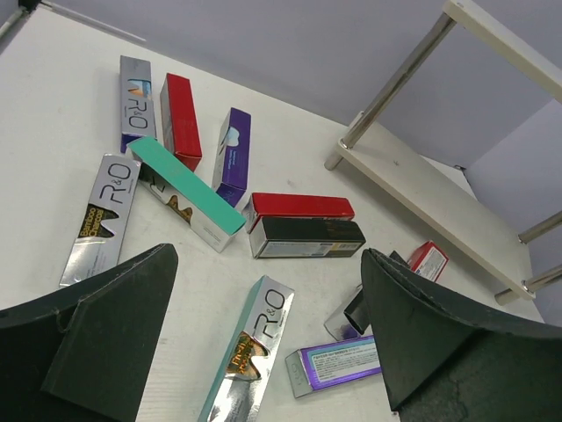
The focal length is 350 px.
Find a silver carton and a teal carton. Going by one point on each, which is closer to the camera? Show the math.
Silver carton: pixel (97, 246), depth ≈ 36.7 cm
Teal carton: pixel (164, 176), depth ≈ 45.1 cm
Comparison: 36.7 < 45.1
Answer: silver carton
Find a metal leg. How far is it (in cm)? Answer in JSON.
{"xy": [443, 25], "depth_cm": 49.5}
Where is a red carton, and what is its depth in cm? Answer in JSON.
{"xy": [176, 98], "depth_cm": 55.1}
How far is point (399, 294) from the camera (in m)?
0.103
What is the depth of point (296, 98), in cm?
84.5
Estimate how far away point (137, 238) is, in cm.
43.6
